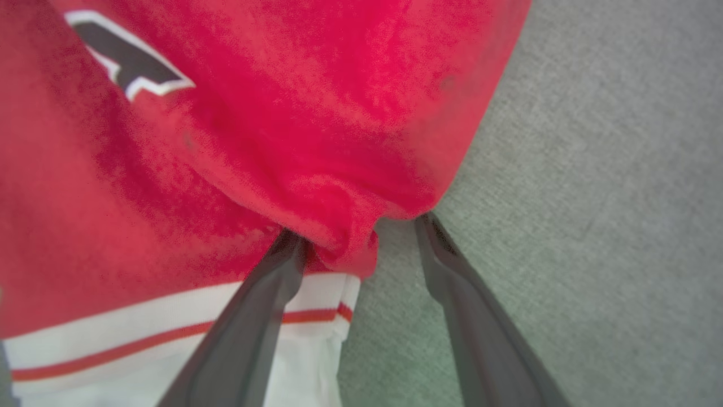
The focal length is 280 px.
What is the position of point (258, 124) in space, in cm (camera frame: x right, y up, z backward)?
(-3.5, 2.7, -9.5)

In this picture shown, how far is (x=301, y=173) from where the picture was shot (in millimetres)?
91

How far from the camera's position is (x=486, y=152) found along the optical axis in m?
0.099

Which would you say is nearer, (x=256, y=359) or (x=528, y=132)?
(x=256, y=359)

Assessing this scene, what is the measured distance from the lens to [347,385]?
0.325ft

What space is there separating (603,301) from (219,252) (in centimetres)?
14.4

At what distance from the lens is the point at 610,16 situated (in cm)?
10.4

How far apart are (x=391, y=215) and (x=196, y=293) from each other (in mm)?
75

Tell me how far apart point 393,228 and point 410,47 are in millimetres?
62

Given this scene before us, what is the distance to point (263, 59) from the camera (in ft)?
0.304

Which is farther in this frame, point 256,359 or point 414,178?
point 414,178

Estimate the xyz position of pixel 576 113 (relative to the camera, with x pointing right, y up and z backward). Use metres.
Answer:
(0.081, 0.033, -0.101)

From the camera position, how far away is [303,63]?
93mm

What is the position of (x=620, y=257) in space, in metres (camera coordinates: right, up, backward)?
(0.099, -0.022, -0.101)

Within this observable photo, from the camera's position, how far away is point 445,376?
99 millimetres

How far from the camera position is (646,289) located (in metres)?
0.102

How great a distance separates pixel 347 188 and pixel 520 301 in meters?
0.076

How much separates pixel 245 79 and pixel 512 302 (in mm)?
123

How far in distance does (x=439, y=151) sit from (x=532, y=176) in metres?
0.037

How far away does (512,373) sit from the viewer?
55mm

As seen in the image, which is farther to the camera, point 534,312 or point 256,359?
point 534,312
